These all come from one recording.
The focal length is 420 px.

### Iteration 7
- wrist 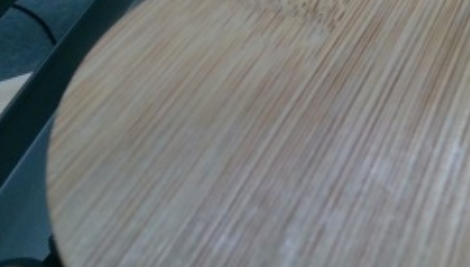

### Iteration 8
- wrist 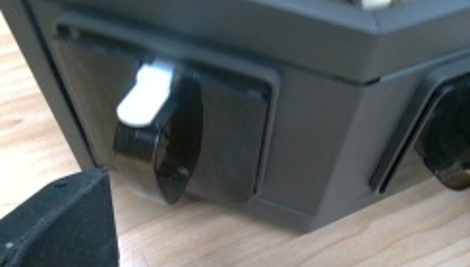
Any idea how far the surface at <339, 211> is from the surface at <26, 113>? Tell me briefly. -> approx 20 centimetres
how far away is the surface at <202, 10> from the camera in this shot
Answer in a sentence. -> I'd estimate 12 centimetres.
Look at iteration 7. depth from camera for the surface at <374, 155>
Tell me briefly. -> Approximately 7 centimetres.
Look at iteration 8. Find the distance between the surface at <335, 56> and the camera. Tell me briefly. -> Roughly 12 centimetres from the viewpoint.
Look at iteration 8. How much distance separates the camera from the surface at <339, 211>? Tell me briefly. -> About 20 centimetres from the camera.
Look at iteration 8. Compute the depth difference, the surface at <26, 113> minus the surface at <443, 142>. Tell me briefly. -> 9 centimetres farther.
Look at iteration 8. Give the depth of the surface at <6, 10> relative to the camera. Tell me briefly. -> Maybe 15 centimetres.
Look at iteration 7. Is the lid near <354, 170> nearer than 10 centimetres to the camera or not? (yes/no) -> yes
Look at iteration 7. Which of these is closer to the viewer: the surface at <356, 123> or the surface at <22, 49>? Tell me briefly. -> the surface at <356, 123>
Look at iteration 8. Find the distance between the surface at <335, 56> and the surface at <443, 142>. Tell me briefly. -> Estimated: 8 centimetres.
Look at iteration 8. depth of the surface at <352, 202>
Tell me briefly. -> About 20 centimetres.
